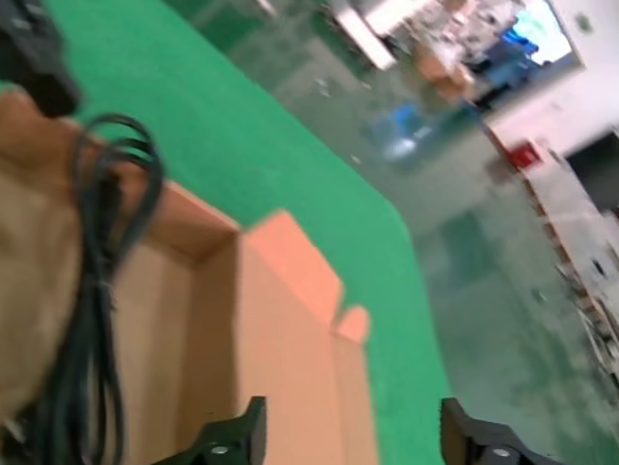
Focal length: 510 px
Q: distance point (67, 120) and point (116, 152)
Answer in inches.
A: 1.4 in
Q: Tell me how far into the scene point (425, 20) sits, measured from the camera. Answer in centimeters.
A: 544.4 cm
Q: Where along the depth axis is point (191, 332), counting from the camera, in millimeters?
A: 378 mm
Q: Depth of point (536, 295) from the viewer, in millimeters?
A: 4134 mm
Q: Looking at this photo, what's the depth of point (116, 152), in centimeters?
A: 35.1 cm
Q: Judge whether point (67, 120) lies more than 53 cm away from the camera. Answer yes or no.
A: No
